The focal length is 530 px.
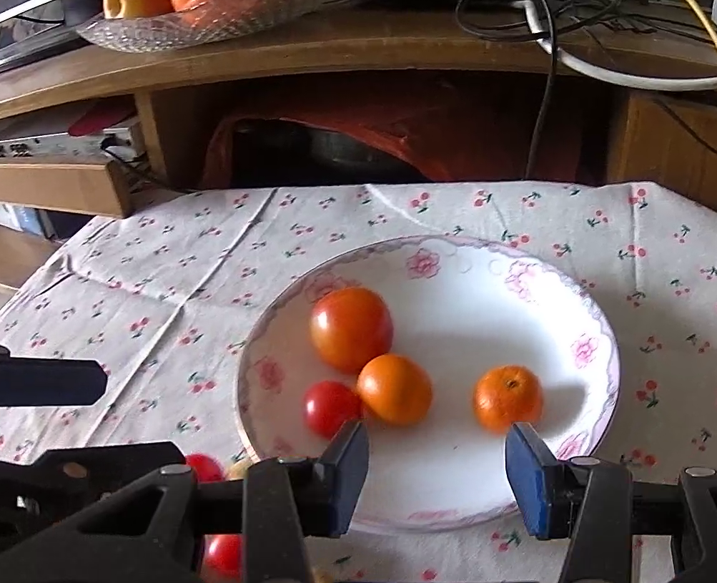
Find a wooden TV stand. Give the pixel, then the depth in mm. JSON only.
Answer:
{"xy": [432, 43], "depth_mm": 321}

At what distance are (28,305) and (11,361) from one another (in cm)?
25.9

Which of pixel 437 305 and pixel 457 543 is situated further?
pixel 437 305

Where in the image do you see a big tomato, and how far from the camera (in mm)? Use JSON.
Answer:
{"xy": [351, 330], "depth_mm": 255}

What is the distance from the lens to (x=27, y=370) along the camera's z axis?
0.536 feet

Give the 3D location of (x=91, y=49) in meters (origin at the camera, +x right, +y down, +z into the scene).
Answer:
(-0.331, -0.289, 0.537)

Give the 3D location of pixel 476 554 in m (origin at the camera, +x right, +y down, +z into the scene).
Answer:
(0.046, 0.109, 0.198)

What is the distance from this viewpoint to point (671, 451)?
8.28 inches

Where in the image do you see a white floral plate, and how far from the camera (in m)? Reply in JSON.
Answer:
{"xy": [446, 494], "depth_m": 0.211}

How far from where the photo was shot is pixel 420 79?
0.46m

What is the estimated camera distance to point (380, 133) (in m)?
0.42

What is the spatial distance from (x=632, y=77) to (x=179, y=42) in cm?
32.9

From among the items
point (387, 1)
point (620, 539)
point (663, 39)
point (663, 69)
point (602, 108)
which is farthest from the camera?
point (602, 108)

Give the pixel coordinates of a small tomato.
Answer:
(332, 408)

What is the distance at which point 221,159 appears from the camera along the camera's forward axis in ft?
1.59

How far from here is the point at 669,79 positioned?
0.27 m

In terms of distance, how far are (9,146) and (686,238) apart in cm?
72.5

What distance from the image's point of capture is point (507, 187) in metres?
0.36

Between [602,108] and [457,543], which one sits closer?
[457,543]

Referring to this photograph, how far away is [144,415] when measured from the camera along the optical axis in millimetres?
282

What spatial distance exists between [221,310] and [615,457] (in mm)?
249
